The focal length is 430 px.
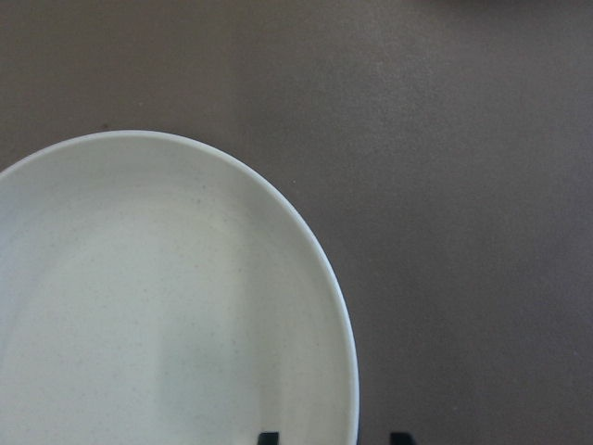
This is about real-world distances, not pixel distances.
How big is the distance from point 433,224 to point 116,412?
0.150m

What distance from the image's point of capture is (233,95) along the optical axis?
203mm

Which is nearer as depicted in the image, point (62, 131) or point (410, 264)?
point (410, 264)

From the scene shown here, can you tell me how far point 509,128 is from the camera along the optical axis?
0.175m

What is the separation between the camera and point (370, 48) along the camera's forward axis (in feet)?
0.640

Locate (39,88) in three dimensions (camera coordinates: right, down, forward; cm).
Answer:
(-13.7, -7.0, 22.7)

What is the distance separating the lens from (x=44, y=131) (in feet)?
0.722

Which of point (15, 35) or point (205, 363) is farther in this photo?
point (15, 35)

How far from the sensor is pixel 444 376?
15.8 cm

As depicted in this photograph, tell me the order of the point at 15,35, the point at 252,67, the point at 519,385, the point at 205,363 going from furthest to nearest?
the point at 15,35 > the point at 252,67 > the point at 205,363 > the point at 519,385

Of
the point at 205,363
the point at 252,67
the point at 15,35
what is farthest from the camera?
the point at 15,35

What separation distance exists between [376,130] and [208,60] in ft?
0.299

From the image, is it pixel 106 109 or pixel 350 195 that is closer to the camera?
pixel 350 195

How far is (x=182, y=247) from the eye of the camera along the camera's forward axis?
0.612 ft

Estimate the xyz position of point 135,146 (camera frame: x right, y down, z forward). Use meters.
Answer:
(-0.067, -0.031, 0.178)

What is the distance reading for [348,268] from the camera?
0.174 metres

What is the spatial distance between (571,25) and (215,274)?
0.603ft

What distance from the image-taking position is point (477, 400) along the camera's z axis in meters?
0.154

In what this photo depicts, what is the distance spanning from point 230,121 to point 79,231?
8.5cm

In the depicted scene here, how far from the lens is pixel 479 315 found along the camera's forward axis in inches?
6.33

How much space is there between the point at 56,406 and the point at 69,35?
187mm

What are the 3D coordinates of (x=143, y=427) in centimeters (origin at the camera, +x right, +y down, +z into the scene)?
(-6.2, 8.3, 17.3)

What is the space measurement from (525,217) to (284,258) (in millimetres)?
95
